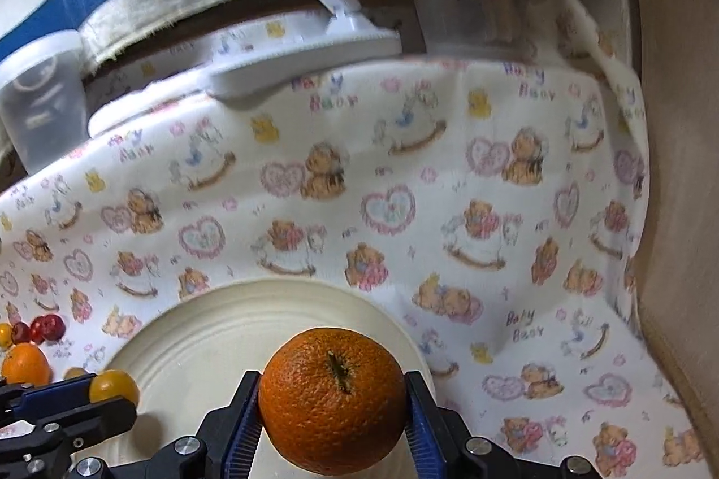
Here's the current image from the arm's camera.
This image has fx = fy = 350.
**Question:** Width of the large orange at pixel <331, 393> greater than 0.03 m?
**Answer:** Yes

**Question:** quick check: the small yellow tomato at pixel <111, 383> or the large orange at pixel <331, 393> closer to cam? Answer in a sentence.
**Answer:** It's the large orange.

